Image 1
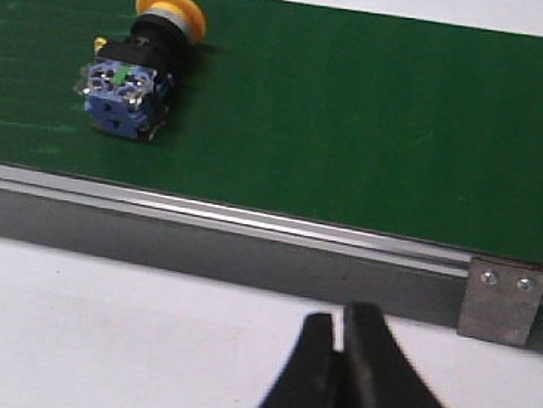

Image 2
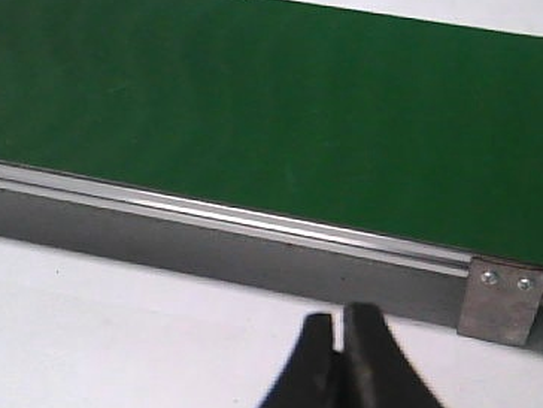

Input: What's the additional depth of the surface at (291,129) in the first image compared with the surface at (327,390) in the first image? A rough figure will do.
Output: 27cm.
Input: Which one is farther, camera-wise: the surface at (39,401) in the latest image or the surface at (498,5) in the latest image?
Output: The surface at (498,5) in the latest image.
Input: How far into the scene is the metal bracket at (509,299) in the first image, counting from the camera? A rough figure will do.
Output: 32cm.
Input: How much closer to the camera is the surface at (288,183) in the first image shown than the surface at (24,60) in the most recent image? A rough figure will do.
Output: 6cm.
